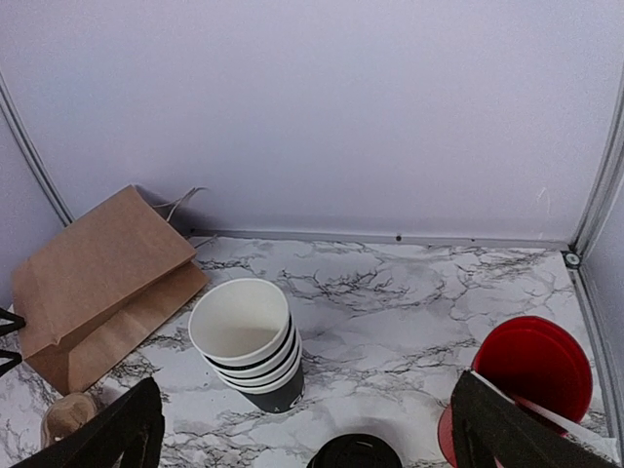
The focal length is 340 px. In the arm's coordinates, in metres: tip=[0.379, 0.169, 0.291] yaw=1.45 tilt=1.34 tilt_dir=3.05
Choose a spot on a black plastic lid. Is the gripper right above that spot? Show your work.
Black plastic lid: at (352, 450)
Spot straight below the gripper: below the picture
Error right in the picture ≈ 0.005 m
Error up in the picture ≈ 0.040 m
Picture right, in the arm's axes = (cos(yaw), sin(yaw)) = (cos(1.45), sin(1.45)) = (0.121, 0.993)
Picture up, in the arm's axes = (-sin(yaw), cos(yaw)) = (-0.993, 0.121)
Move = error right * picture right + error up * picture up = 0.005 * (0.121, 0.993) + 0.040 * (-0.993, 0.121) = (-0.039, 0.010) m
Target = tip + move = (0.379, 0.169) + (-0.039, 0.010) = (0.340, 0.179) m
Distance to move = sqrt((-0.039)^2 + 0.010^2) = 0.040 m
Lined up (within 0.02 m)? 0.040 >= 0.02, so no
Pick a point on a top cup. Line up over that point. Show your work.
Top cup: at (239, 322)
Spot straight below the gripper: below the picture
Error right in the picture ≈ -0.090 m
Error up in the picture ≈ 0.150 m
Picture right, in the arm's axes = (cos(yaw), sin(yaw)) = (cos(1.45), sin(1.45)) = (0.121, 0.993)
Picture up, in the arm's axes = (-sin(yaw), cos(yaw)) = (-0.993, 0.121)
Move = error right * picture right + error up * picture up = -0.090 * (0.121, 0.993) + 0.150 * (-0.993, 0.121) = (-0.160, -0.071) m
Target = tip + move = (0.379, 0.169) + (-0.160, -0.071) = (0.219, 0.098) m
Distance to move = sqrt((-0.160)^2 + (-0.071)^2) = 0.175 m
Lined up before moving (within 0.02 m)? 0.175 >= 0.02, so no
